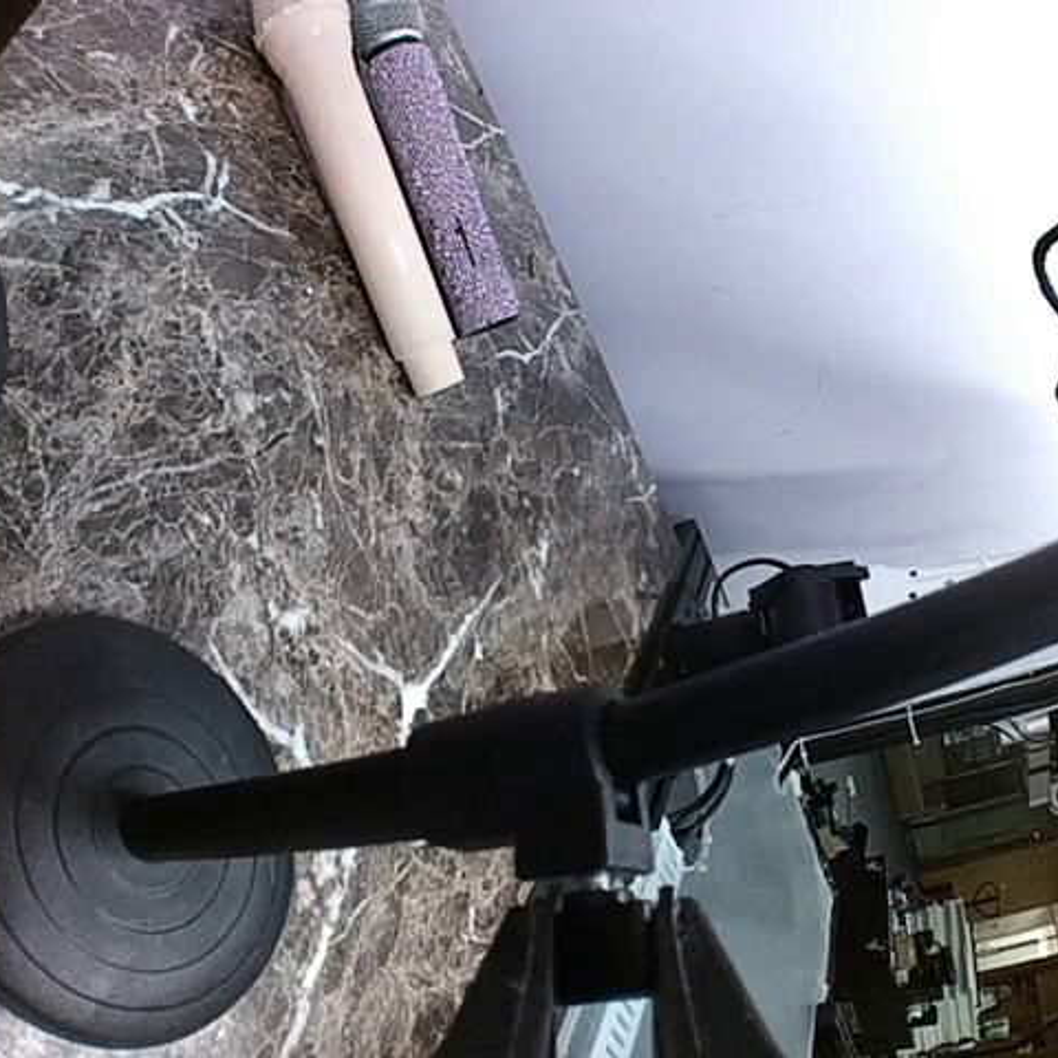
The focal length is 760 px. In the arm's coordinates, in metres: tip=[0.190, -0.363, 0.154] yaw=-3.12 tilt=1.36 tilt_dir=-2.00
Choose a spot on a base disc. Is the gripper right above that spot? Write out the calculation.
Base disc: pixel (113, 948)
Spot straight below the gripper: (118, 915)
Error right in the picture ≈ 0.000 m
Error up in the picture ≈ -0.008 m
Picture right, in the arm's axes = (cos(yaw), sin(yaw)) = (cos(-3.12), sin(-3.12)) = (-1.000, -0.022)
Picture up, in the arm's axes = (-sin(yaw), cos(yaw)) = (0.022, -1.000)
Move = error right · picture right + error up · picture up = 0.000 · (-1.000, -0.022) + (-0.008) · (0.022, -1.000) = (0.000, 0.008) m
Target = tip + move = (0.190, -0.363) + (0.000, 0.008) = (0.190, -0.355) m
Distance to move = √(0.000² + 0.008²) = 0.008 m
Lined up (within 0.02 m)? 0.008 < 0.02, so yes
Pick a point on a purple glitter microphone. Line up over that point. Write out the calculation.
Purple glitter microphone: pixel (402, 82)
Spot straight below the gripper: (118, 915)
Error right in the picture ≈ -0.021 m (as if seen from straight overhead; perspective puts the point's pixel right of the landing spot)
Error up in the picture ≈ 0.420 m
Picture right, in the arm's axes = (cos(yaw), sin(yaw)) = (cos(-3.12), sin(-3.12)) = (-1.000, -0.022)
Picture up, in the arm's axes = (-sin(yaw), cos(yaw)) = (0.022, -1.000)
Move = error right · picture right + error up · picture up = -0.021 · (-1.000, -0.022) + 0.420 · (0.022, -1.000) = (0.030, -0.420) m
Target = tip + move = (0.190, -0.363) + (0.030, -0.420) = (0.220, -0.783) m
Distance to move = √(0.030² + (-0.420)²) = 0.421 m
Already lined up (within 0.02 m)? 0.421 ≥ 0.02, so no
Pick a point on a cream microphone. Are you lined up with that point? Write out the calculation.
Cream microphone: pixel (300, 34)
Spot straight below the gripper: (118, 915)
Error right in the picture ≈ -0.084 m (as if seen from straight overhead; perspective puts the point's pixel right of the landing spot)
Error up in the picture ≈ 0.348 m
Picture right, in the arm's axes = (cos(yaw), sin(yaw)) = (cos(-3.12), sin(-3.12)) = (-1.000, -0.022)
Picture up, in the arm's axes = (-sin(yaw), cos(yaw)) = (0.022, -1.000)
Move = error right · picture right + error up · picture up = -0.084 · (-1.000, -0.022) + 0.348 · (0.022, -1.000) = (0.092, -0.346) m
Target = tip + move = (0.190, -0.363) + (0.092, -0.346) = (0.282, -0.709) m
Distance to move = √(0.092² + (-0.346)²) = 0.358 m
Lined up (within 0.02 m)? 0.358 ≥ 0.02, so no
